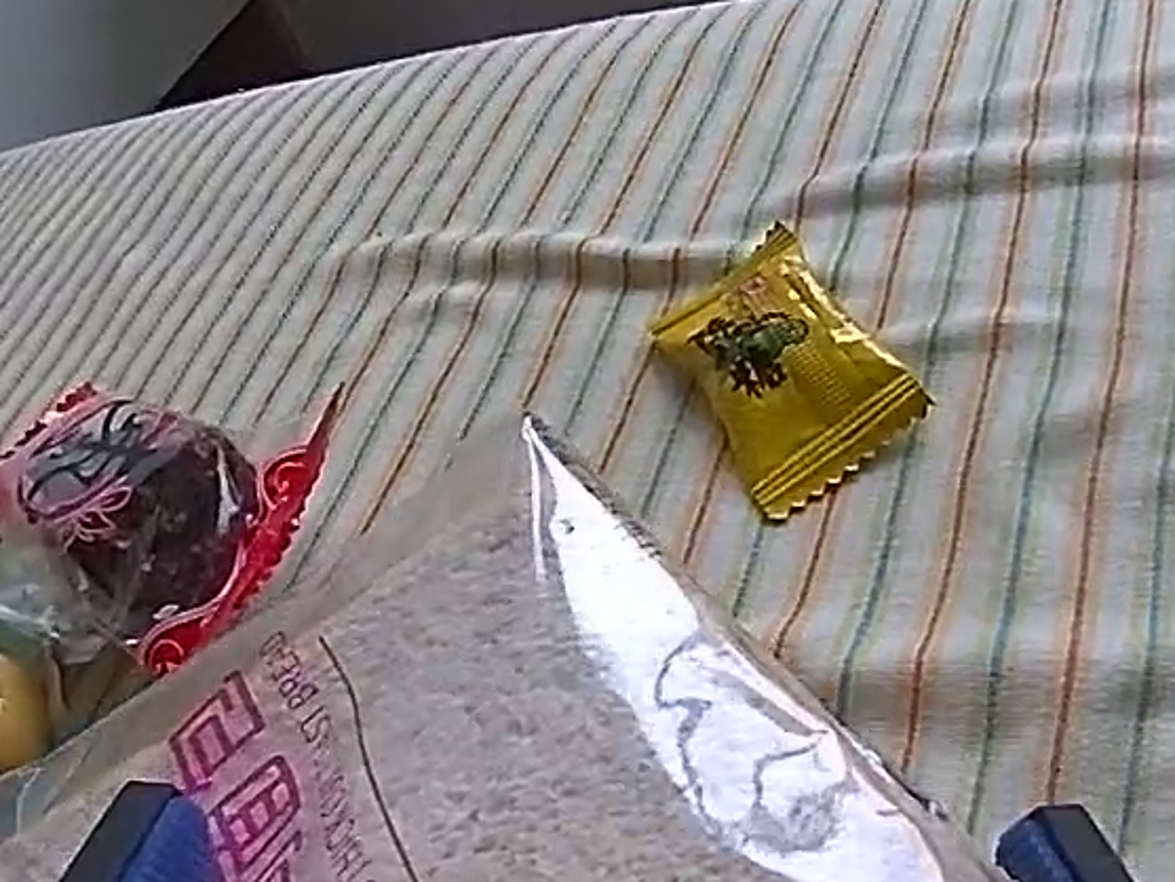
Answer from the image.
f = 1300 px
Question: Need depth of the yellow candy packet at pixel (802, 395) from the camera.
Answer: Approximately 17.9 centimetres.

